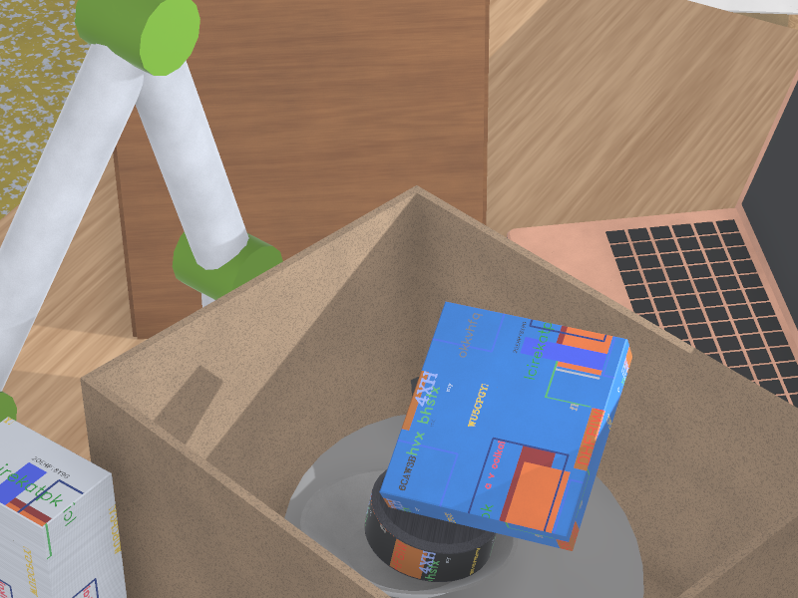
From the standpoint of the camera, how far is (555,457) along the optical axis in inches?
55.52

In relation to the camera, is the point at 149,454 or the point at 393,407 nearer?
the point at 149,454

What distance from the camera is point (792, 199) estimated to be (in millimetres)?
1833

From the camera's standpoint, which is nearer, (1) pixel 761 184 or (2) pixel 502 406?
(2) pixel 502 406

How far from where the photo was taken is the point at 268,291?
153.3 cm

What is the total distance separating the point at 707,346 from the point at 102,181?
22.21 inches

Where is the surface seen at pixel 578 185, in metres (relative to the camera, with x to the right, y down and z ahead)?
(0.157, -0.099, 1.985)

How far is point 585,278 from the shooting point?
186.1 cm

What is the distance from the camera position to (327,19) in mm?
1655

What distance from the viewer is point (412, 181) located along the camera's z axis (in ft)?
5.74

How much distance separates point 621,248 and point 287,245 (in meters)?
0.29

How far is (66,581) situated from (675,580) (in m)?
0.43

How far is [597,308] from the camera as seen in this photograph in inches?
59.41

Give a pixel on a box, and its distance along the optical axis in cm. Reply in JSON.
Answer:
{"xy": [508, 425], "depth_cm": 142.7}

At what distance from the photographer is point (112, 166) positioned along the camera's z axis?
6.617ft

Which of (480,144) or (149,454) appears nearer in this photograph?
(149,454)

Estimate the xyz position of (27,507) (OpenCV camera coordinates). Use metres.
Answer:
(-0.232, 0.131, 1.419)

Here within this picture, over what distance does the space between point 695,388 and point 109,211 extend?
2.218ft
